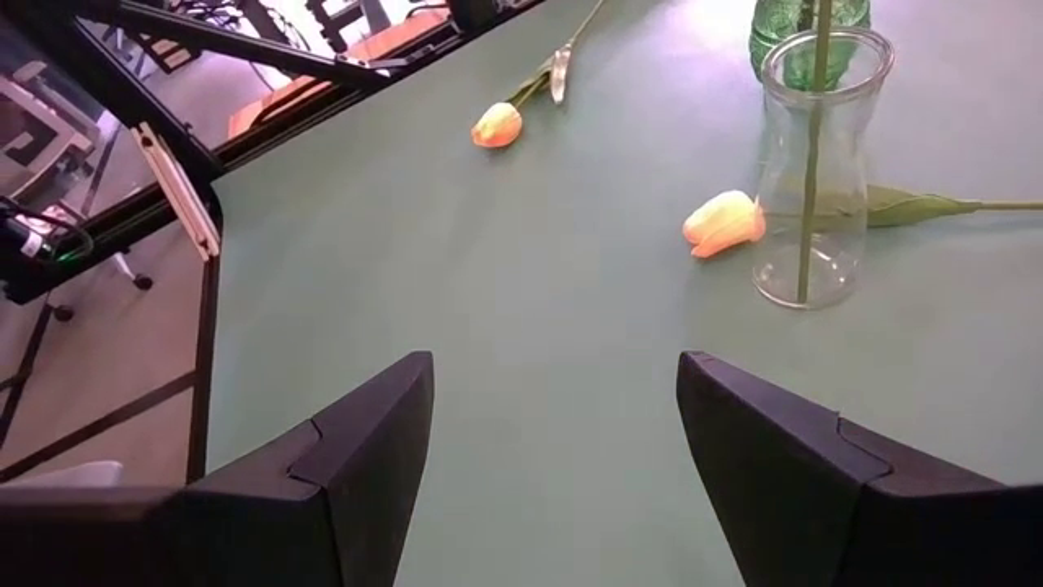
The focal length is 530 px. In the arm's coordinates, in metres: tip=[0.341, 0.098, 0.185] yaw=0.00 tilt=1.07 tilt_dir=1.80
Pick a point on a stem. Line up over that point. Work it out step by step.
Stem: at (812, 149)
Where the gripper would land: (692, 560)
Gap right in the picture ≈ 0.092 m
Gap up in the picture ≈ 0.141 m
Picture right, in the arm's axes = (cos(yaw), sin(yaw)) = (cos(0.00), sin(0.00)) = (1.000, 0.000)
Picture up, in the arm's axes = (-sin(yaw), cos(yaw)) = (0.000, 1.000)
Move = gap right * picture right + gap up * picture up = 0.092 * (1.000, 0.000) + 0.141 * (0.000, 1.000) = (0.092, 0.141) m
Goal = tip + move = (0.341, 0.098) + (0.092, 0.141) = (0.433, 0.239) m
Length of the move = sqrt(0.092^2 + 0.141^2) = 0.168 m
Lined up already (within 0.02 m)? 0.168 >= 0.02, so no
